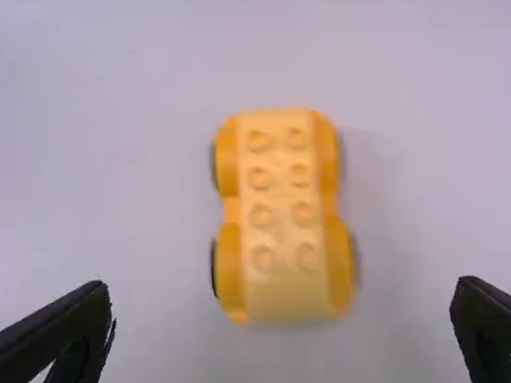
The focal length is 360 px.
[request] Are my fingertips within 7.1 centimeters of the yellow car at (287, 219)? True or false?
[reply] True.
